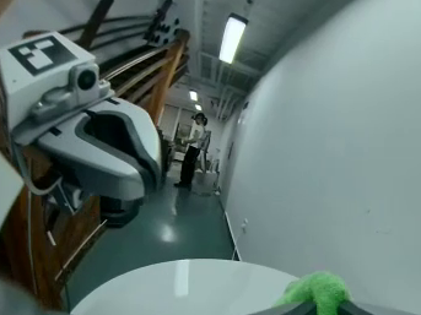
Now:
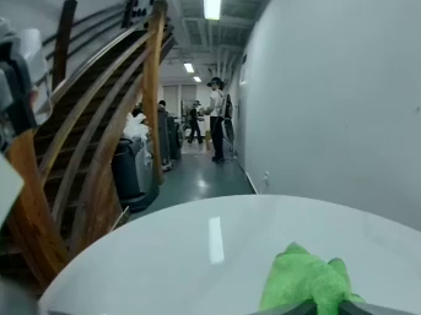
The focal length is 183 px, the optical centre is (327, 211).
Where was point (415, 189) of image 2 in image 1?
[359, 269]
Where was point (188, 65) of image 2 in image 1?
[193, 93]
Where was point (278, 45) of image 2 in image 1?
[277, 108]
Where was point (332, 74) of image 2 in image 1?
[313, 157]
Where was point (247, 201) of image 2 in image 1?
[229, 264]
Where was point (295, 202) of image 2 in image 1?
[265, 270]
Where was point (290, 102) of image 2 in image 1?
[277, 165]
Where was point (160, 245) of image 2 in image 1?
[166, 292]
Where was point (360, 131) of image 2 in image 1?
[326, 213]
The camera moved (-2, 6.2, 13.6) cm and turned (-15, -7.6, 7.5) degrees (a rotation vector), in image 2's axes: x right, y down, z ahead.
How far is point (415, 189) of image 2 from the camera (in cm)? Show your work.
In image 1: (359, 269)
Lens distortion: too large to triangulate
Depth by eye: about 37.9 cm
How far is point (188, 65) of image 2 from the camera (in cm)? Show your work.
In image 1: (193, 93)
Lens distortion: too large to triangulate
Depth by eye: about 293.6 cm
